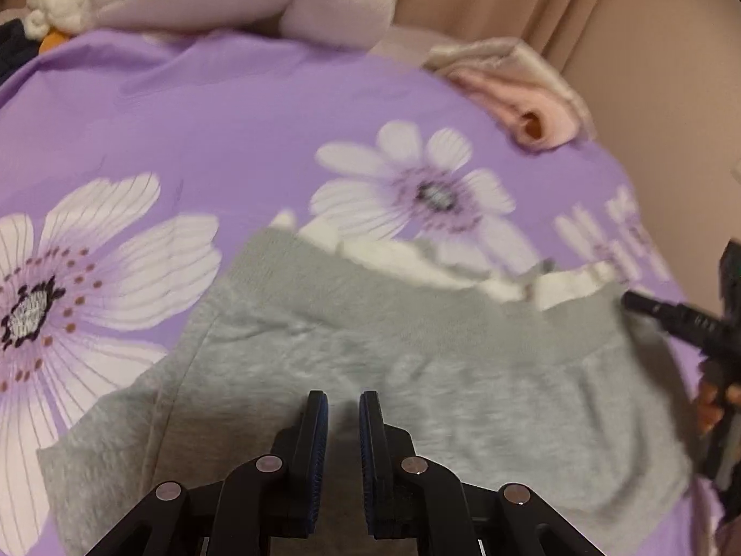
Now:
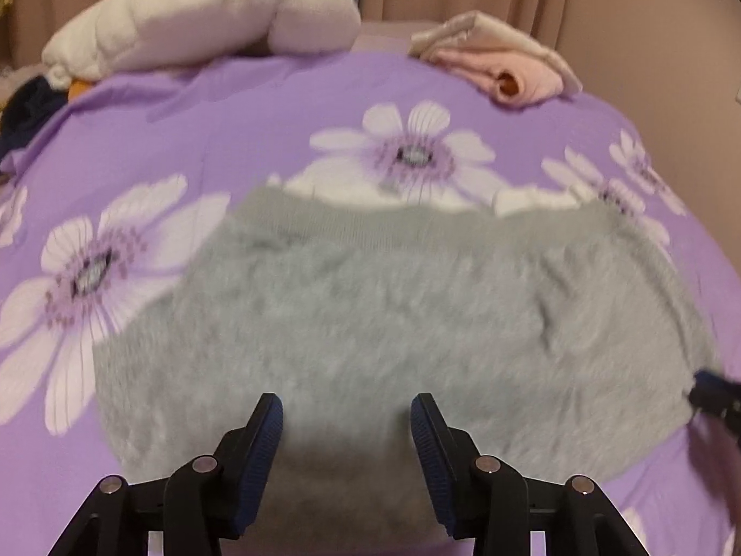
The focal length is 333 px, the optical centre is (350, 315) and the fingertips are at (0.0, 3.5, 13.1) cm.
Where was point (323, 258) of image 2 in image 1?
[352, 358]
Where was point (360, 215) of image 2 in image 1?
[400, 294]
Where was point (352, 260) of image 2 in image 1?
[387, 363]
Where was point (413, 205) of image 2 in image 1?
[464, 285]
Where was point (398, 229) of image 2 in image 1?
[442, 319]
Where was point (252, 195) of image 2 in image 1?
[258, 242]
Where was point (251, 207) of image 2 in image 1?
[256, 262]
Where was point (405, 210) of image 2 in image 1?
[453, 292]
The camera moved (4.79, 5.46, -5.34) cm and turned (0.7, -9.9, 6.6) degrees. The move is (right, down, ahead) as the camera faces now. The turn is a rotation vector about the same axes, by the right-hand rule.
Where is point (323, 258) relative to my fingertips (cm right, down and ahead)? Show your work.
Same point in image 1: (352, 358)
Lens distortion: small
Corrected for the turn = (352, 358) rotated by (-0.7, 9.9, -6.6) degrees = (415, 359)
Disparity in y = 359 − 258 = 101 px
Pixels from centre = 359 − 315 = 44 px
Depth = (focal length × move down − pixels from centre × move ahead) / disparity = (333 × 5.46 − 44 × (-5.34)) / 101 = (1818.18 − (-234.96)) / 101 = 2053.14 / 101 = 20.3 cm
Right of the camera = (x − centre x) × depth / focal length = (323 − 350) × 20.3 / 333 = -1.6 cm
Down from the camera = (y − centre y) × depth / focal length = (258 − 315) × 20.3 / 333 = -3.5 cm
Offset = (right, down, depth) − fingertips = (-1.6, -3.5, 20.3) − (0.0, 3.5, 13.1) = (-1.6, -7.0, 7.2) cm
Between the fingers? no
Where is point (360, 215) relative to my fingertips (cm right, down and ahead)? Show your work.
Same point in image 1: (400, 294)
Lens distortion: small
Corrected for the turn = (400, 294) rotated by (-0.7, 9.9, -6.6) degrees = (458, 288)
Disparity in x = 458 − 360 = 98 px
Pixels from centre = 458 − 350 = 108 px
Depth = (focal length × move right − pixels from centre × move ahead) / disparity = (333 × 4.79 − 108 × (-5.34)) / 98 = (1595.07 − (-576.72)) / 98 = 2171.79 / 98 = 22.2 cm
Right of the camera = (x − centre x) × depth / focal length = (360 − 350) × 22.2 / 333 = 0.7 cm
Down from the camera = (y − centre y) × depth / focal length = (215 − 315) × 22.2 / 333 = -6.7 cm
Offset = (right, down, depth) − fingertips = (0.7, -6.7, 22.2) − (0.0, 3.5, 13.1) = (0.7, -10.2, 9.1) cm
Between the fingers? no
